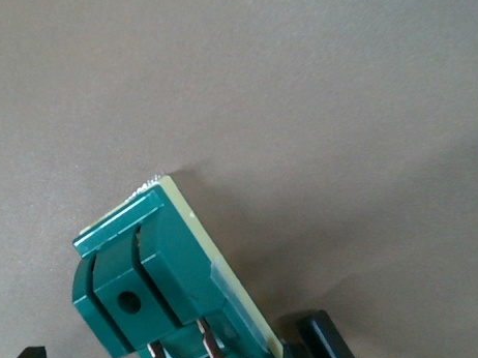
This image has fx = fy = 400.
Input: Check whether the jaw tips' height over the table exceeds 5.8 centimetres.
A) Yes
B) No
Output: B
